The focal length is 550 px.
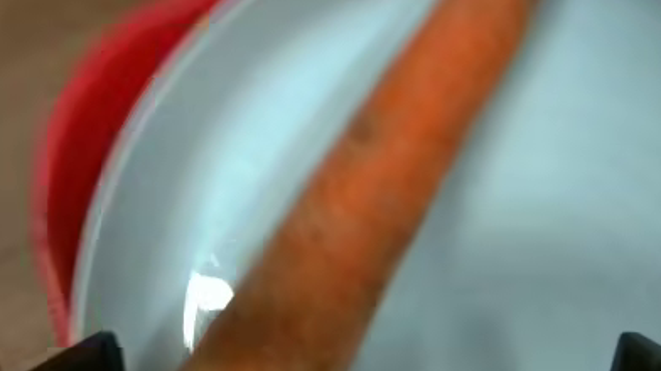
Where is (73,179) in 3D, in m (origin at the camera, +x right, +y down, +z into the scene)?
(-0.059, -0.001, 0.132)

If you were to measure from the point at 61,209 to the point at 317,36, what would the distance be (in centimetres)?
7.1

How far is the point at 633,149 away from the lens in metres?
0.12

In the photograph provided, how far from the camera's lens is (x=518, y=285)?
0.397 feet

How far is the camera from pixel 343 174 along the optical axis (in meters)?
0.10

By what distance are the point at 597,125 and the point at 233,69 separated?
0.08 meters

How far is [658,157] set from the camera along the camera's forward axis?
0.376ft

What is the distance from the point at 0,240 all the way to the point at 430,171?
116mm

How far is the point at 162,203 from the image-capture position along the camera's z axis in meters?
0.12

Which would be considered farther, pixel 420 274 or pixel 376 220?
pixel 420 274

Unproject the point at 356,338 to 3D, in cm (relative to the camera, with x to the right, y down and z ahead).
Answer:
(0.5, 2.9, 10.6)

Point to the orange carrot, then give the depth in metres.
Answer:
(397,134), 0.104 metres

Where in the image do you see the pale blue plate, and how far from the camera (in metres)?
(641, 166), 0.115 metres

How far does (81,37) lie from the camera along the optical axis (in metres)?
0.14

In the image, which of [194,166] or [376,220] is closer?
[376,220]

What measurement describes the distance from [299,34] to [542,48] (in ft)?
0.18

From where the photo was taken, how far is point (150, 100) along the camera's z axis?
0.391 feet

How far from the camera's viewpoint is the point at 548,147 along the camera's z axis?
0.390 ft
